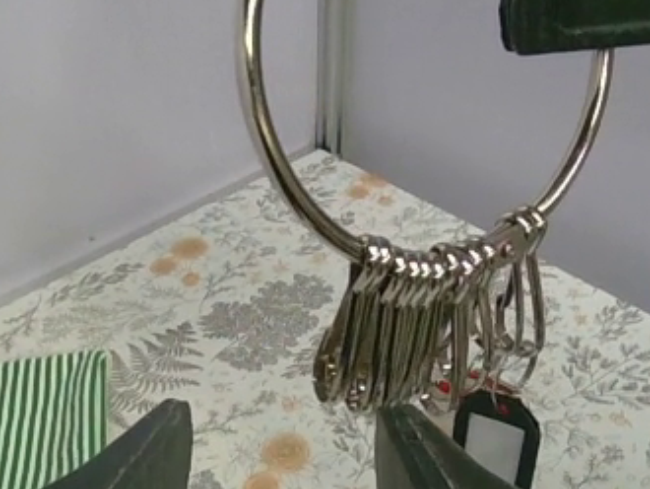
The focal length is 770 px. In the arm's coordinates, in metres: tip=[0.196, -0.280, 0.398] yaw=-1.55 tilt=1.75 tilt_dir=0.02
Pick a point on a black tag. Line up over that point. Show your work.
Black tag: pixel (497, 428)
Where the gripper would land: below the picture
Gap right in the picture ≈ 0.055 m
Gap up in the picture ≈ 0.028 m
Picture right, in the arm's axes = (cos(yaw), sin(yaw)) = (cos(-1.55), sin(-1.55)) = (0.021, -1.000)
Picture up, in the arm's axes = (-sin(yaw), cos(yaw)) = (1.000, 0.021)
Move = gap right × picture right + gap up × picture up = 0.055 × (0.021, -1.000) + 0.028 × (1.000, 0.021) = (0.029, -0.054) m
Target = tip + move = (0.196, -0.280) + (0.029, -0.054) = (0.225, -0.334) m
Distance to move = √(0.029² + (-0.054)²) = 0.061 m
Lined up already (within 0.02 m)? 0.061 ≥ 0.02, so no
